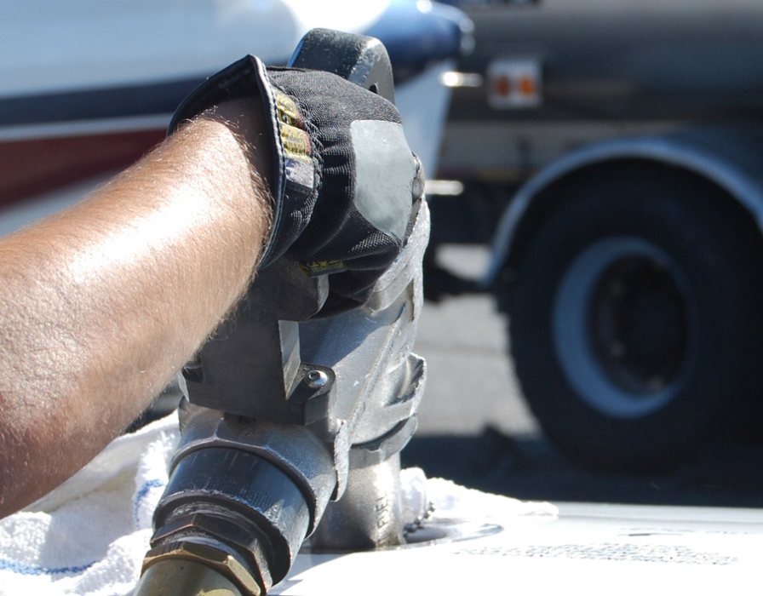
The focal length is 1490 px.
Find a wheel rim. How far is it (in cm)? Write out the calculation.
Pixel: (624, 327)
Opposite edges: (619, 237), (629, 417)
Size in the image = √((629 - 619)² + (417 - 237)²) = 180 px
Real size ≈ 56.0 cm
Distance from the camera = focal length × real size / size in the image = 1490 × 56.0 / 180 = 463.6 cm
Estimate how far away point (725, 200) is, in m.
4.327
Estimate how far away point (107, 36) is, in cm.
367.4
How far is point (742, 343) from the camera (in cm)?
417.7
